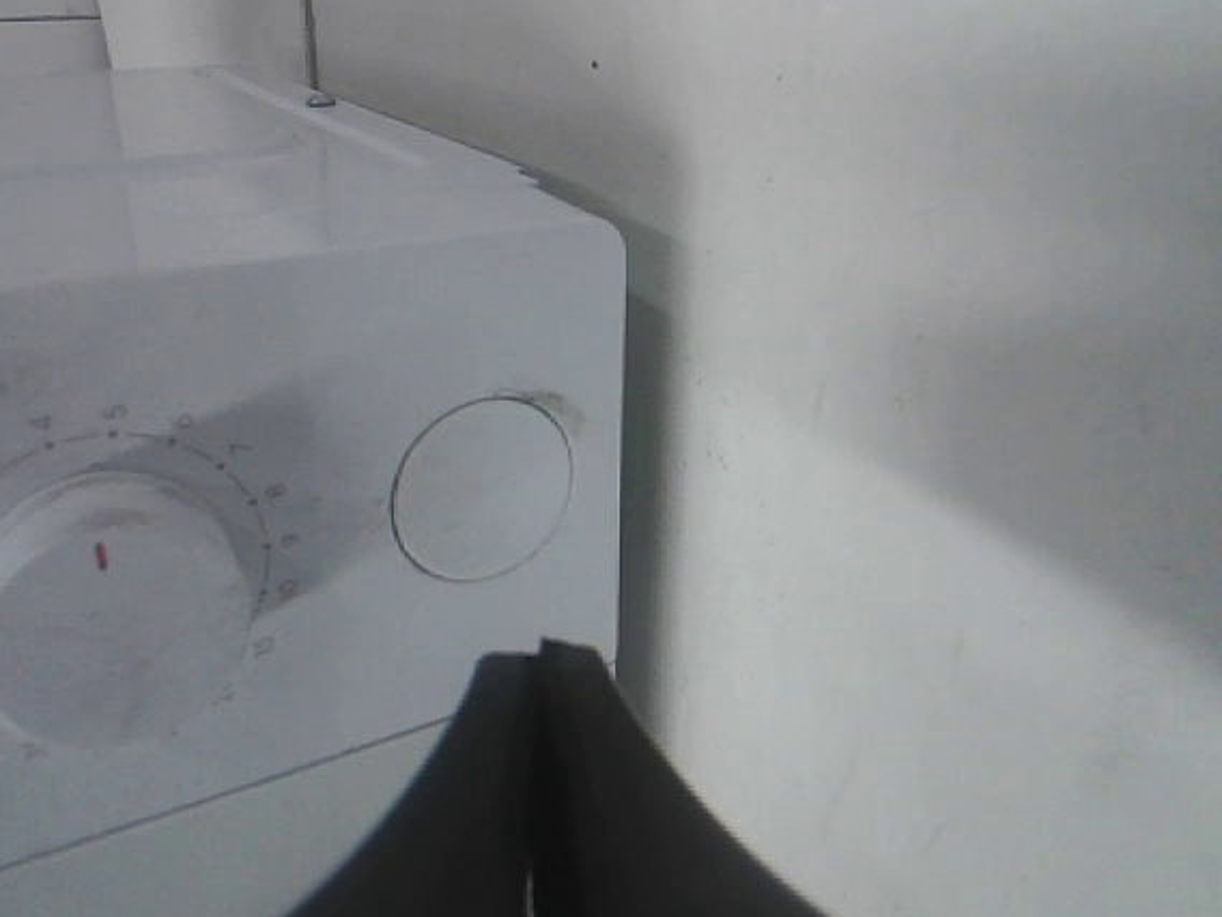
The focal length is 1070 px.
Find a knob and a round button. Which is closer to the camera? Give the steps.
Knob: at (110, 597), depth ≈ 15.2 cm
Round button: at (482, 485), depth ≈ 19.2 cm
Comparison: 15.2 < 19.2
Closer to the camera: knob
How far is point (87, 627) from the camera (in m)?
0.152
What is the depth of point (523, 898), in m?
0.072
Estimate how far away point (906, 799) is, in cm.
17.3
